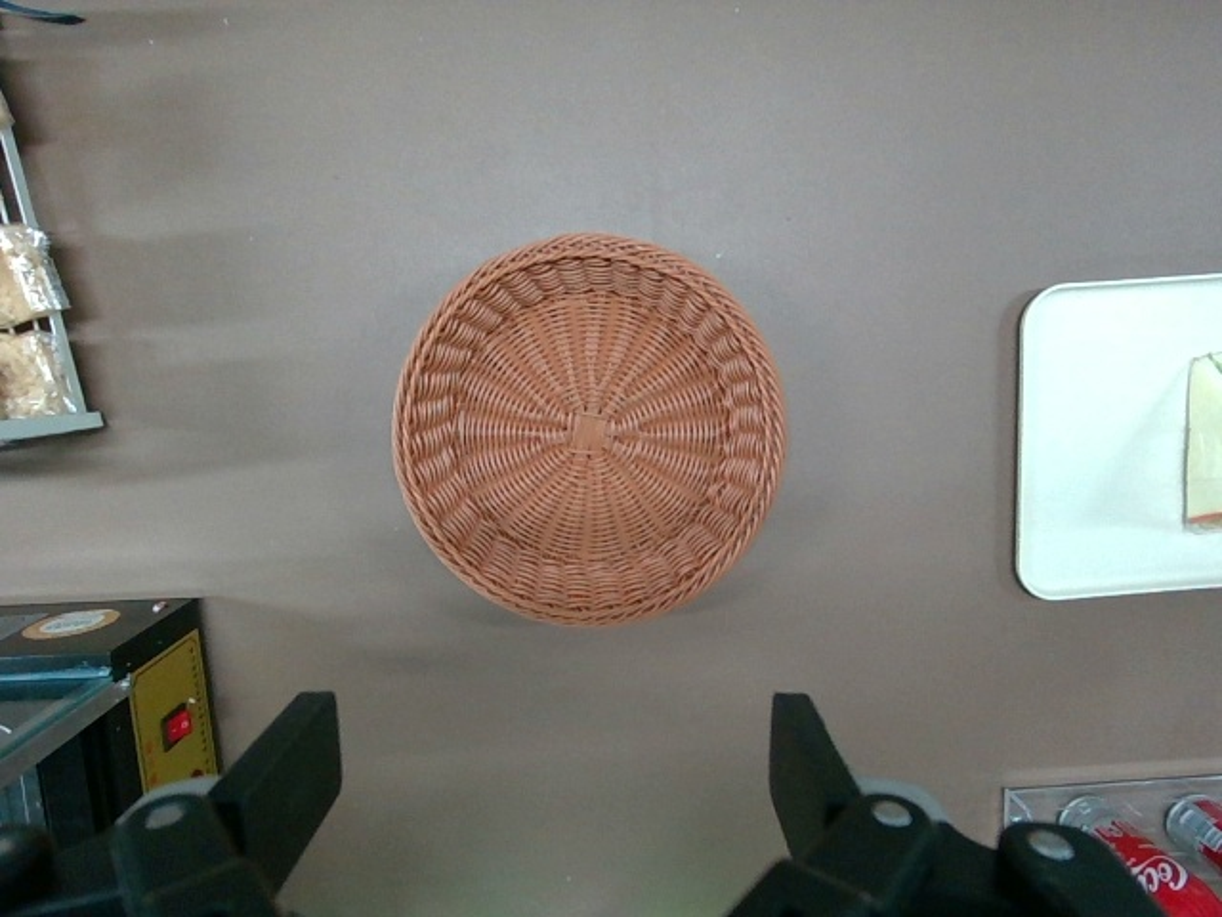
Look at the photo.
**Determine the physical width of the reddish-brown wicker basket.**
11.4 in

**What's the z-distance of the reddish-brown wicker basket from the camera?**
23.3 in

